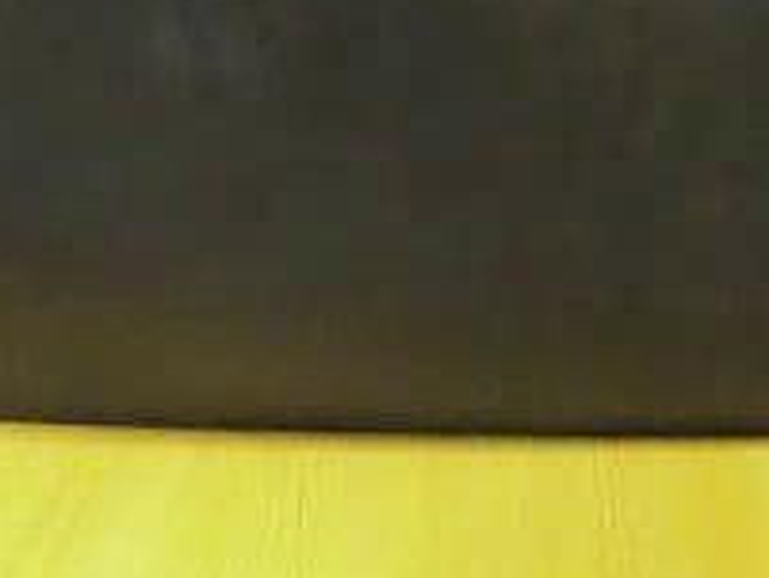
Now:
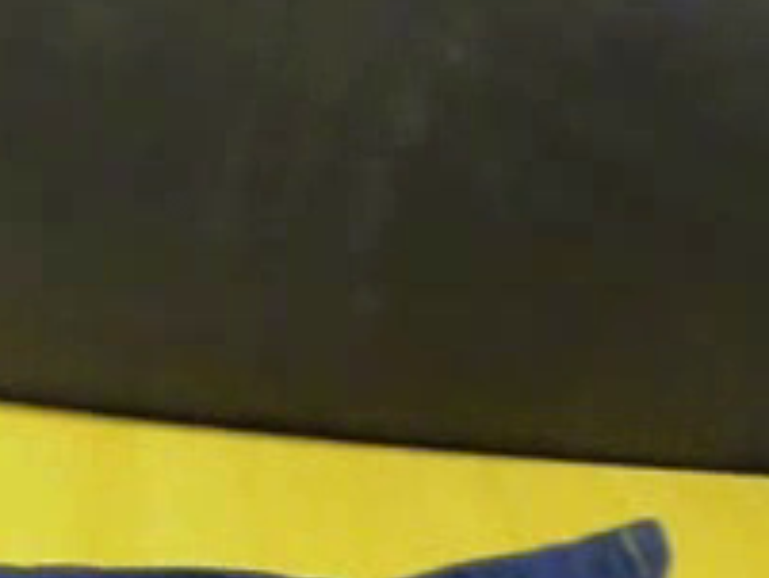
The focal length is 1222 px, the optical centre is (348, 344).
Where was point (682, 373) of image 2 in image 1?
out of view
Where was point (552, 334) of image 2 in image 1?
out of view
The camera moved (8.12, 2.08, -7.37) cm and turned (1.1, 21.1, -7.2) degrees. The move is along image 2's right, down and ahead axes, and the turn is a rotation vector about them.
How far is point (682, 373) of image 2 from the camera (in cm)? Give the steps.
In image 1: out of view, so can't triangulate
Estimated depth ≈ 63.5 cm
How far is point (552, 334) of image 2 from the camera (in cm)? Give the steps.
In image 1: out of view, so can't triangulate
Estimated depth ≈ 61.0 cm
